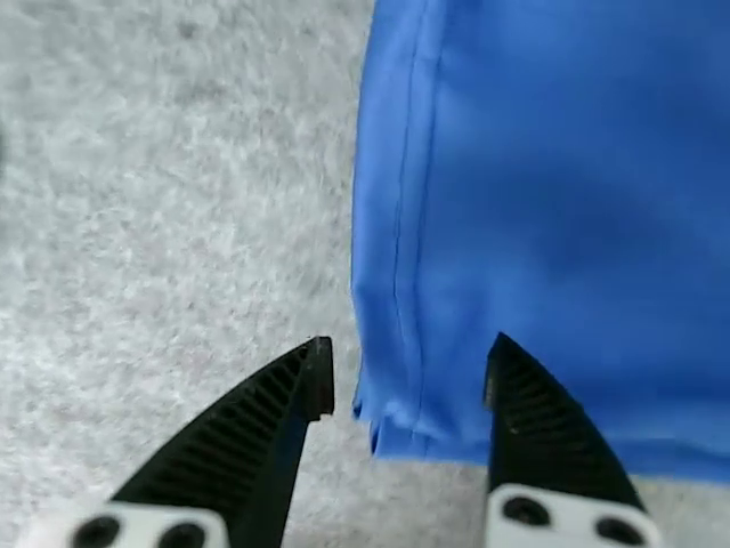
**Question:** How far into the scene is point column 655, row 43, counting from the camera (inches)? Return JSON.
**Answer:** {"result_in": 4.9}

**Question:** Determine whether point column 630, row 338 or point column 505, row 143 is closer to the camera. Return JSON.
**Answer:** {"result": "point column 505, row 143"}

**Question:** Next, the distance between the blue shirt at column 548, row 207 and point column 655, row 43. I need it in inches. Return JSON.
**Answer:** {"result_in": 1.8}

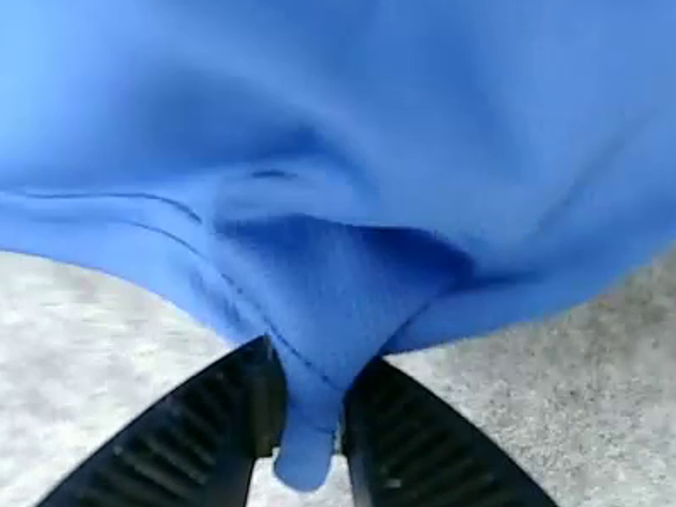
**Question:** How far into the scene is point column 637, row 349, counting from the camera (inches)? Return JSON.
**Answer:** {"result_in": 6.7}

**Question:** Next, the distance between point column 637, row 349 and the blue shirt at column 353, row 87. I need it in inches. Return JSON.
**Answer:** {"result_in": 3.4}

